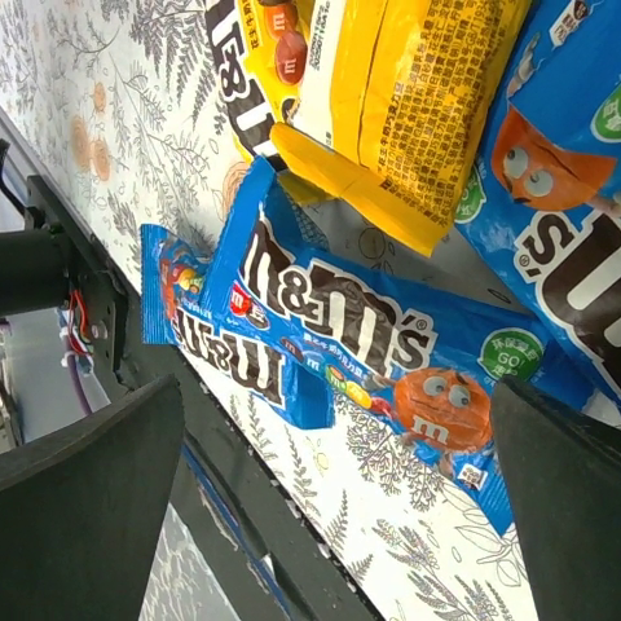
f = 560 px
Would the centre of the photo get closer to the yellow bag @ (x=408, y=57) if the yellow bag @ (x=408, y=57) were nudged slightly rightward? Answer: no
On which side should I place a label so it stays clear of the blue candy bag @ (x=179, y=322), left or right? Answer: right
